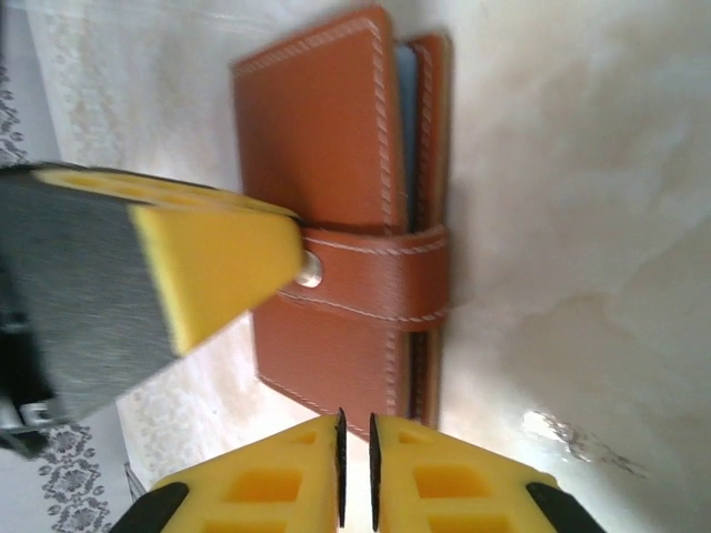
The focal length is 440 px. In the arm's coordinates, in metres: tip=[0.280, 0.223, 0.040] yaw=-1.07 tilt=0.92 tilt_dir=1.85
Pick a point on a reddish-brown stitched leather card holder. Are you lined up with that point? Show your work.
Reddish-brown stitched leather card holder: at (349, 343)
Going straight down, the gripper lands at: (436, 397)
Offset right in the picture ≈ -0.022 m
Offset up in the picture ≈ 0.011 m
Picture right, in the arm's axes = (cos(yaw), sin(yaw)) = (cos(-1.07), sin(-1.07)) = (0.480, -0.877)
Picture up, in the arm's axes = (-sin(yaw), cos(yaw)) = (0.877, 0.480)
Move = offset right × picture right + offset up × picture up = -0.022 × (0.480, -0.877) + 0.011 × (0.877, 0.480) = (-0.001, 0.025) m
New position = tip + move = (0.280, 0.223) + (-0.001, 0.025) = (0.279, 0.248) m
Distance to move = √((-0.001)² + 0.025²) = 0.025 m
Lined up (within 0.02 m)? 0.025 ≥ 0.02, so no
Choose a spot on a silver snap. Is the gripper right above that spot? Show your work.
Silver snap: at (309, 278)
Going straight down, the gripper lands at: (436, 397)
Offset right in the picture ≈ -0.032 m
Offset up in the picture ≈ 0.027 m
Picture right, in the arm's axes = (cos(yaw), sin(yaw)) = (cos(-1.07), sin(-1.07)) = (0.480, -0.877)
Picture up, in the arm's axes = (-sin(yaw), cos(yaw)) = (0.877, 0.480)
Move = offset right × picture right + offset up × picture up = -0.032 × (0.480, -0.877) + 0.027 × (0.877, 0.480) = (0.008, 0.041) m
New position = tip + move = (0.280, 0.223) + (0.008, 0.041) = (0.288, 0.264) m
Distance to move = √(0.008² + 0.041²) = 0.042 m
Lined up (within 0.02 m)? 0.042 ≥ 0.02, so no
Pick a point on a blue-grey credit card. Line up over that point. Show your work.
Blue-grey credit card: at (406, 56)
Going straight down, the gripper lands at: (436, 397)
Offset right in the picture ≈ -0.011 m
Offset up in the picture ≈ 0.079 m
Picture right, in the arm's axes = (cos(yaw), sin(yaw)) = (cos(-1.07), sin(-1.07)) = (0.480, -0.877)
Picture up, in the arm's axes = (-sin(yaw), cos(yaw)) = (0.877, 0.480)
Move = offset right × picture right + offset up × picture up = -0.011 × (0.480, -0.877) + 0.079 × (0.877, 0.480) = (0.064, 0.048) m
New position = tip + move = (0.280, 0.223) + (0.064, 0.048) = (0.344, 0.271) m
Distance to move = √(0.064² + 0.048²) = 0.080 m
Lined up before the move (within 0.02 m)? 0.080 ≥ 0.02, so no
